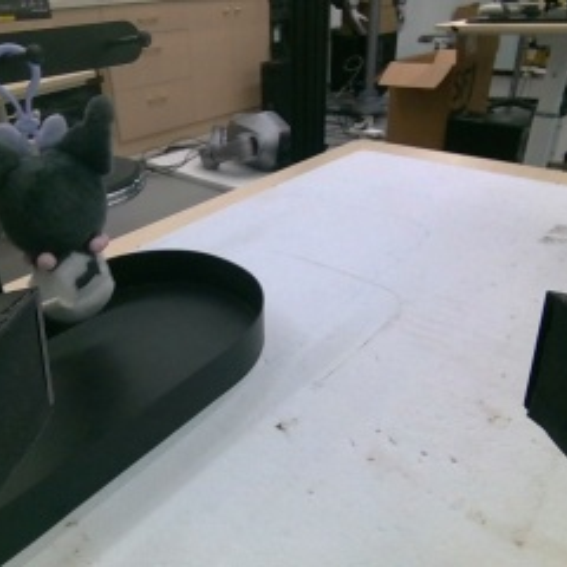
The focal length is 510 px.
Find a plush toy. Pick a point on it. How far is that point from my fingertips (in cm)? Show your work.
Where the fingertips would meet: at (283, 312), depth: about 11.2 cm
Plush toy: at (38, 171), depth: about 28.2 cm
Ahead = object depth - fingertip depth = 28.2 - 11.2 = 17.0 cm
Right of the fingertips: about -11.9 cm
Down from the fingertips: about -6.8 cm
Distance = sqrt(ahead^2 + right^2 + down^2) = sqrt(17.0^2 + (-11.9)^2 + (-6.8)^2) = 21.8 cm
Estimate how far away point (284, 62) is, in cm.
325.6
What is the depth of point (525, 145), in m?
2.04
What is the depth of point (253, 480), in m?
0.25
